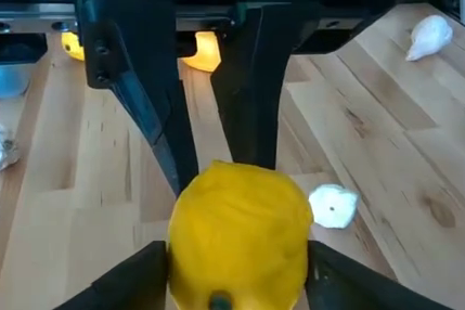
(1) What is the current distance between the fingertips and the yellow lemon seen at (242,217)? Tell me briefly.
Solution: The yellow lemon seen at (242,217) lies roughly 2.3 cm from the fingertips.
